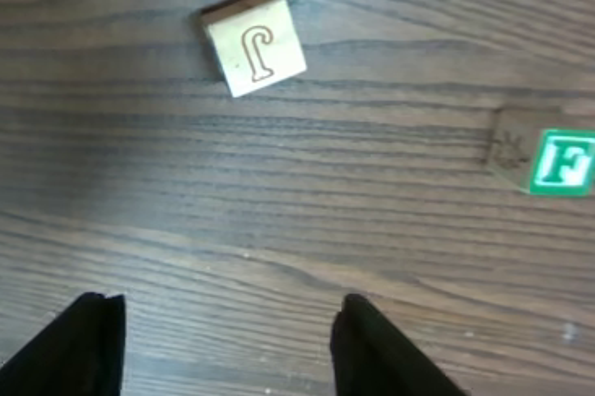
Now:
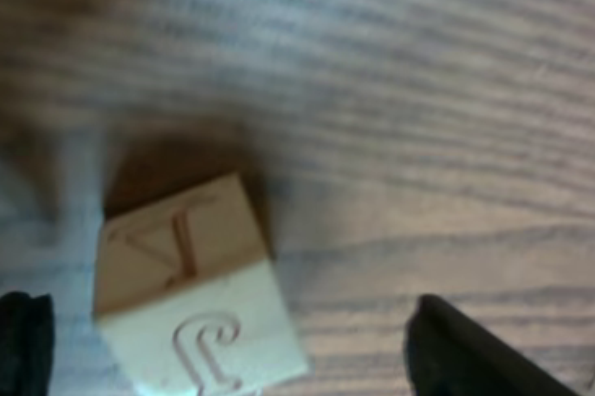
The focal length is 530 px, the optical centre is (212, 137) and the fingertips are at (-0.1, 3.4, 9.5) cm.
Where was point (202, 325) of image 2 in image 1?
[255, 32]
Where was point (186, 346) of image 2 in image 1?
[247, 44]
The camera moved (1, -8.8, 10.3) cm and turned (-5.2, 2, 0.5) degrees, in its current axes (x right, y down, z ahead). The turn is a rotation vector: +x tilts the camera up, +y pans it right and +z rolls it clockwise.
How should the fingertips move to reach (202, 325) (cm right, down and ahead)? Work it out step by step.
Same point in image 1: (255, 32)
Lens distortion: small
Corrected for the turn = (255, 32) rotated by (5.2, -2, -0.5) degrees = (236, -19)
Disparity in y = -19 - 325 = -344 px
Pixels from centre = -19 - 137 = -156 px
Depth = (focal length * move down - pixels from centre * move ahead) / disparity = (530 * (-8.8) - (-156) * 10.3) / (-344) = (-4664 - (-1606.8)) / (-344) = -3057.2 / (-344) = 8.9 cm
Right of the camera = (x - centre x) * depth / focal length = (202 - 212) * 8.9 / 530 = -0.2 cm
Down from the camera = (y - centre y) * depth / focal length = (325 - 137) * 8.9 / 530 = 3.2 cm
From the fingertips = (right, down, depth) - fingertips = (-0.2, 3.2, 8.9) - (-0.1, 3.4, 9.5) = (-0.1, -0.2, -0.6) cm
Between the fingers? yes
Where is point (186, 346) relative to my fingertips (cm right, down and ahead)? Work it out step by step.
Same point in image 1: (247, 44)
Lens distortion: small
Corrected for the turn = (247, 44) rotated by (5.2, -2, -0.5) degrees = (228, -7)
Disparity in y = -7 - 346 = -353 px
Pixels from centre = -7 - 137 = -144 px
Depth = (focal length * move down - pixels from centre * move ahead) / disparity = (530 * (-8.8) - (-144) * 10.3) / (-353) = (-4664 - (-1483.2)) / (-353) = -3180.8 / (-353) = 9.0 cm
Right of the camera = (x - centre x) * depth / focal length = (186 - 212) * 9.0 / 530 = -0.4 cm
Down from the camera = (y - centre y) * depth / focal length = (346 - 137) * 9.0 / 530 = 3.5 cm
From the fingertips = (right, down, depth) - fingertips = (-0.4, 3.5, 9.0) - (-0.1, 3.4, 9.5) = (-0.3, 0.1, -0.5) cm
Between the fingers? yes
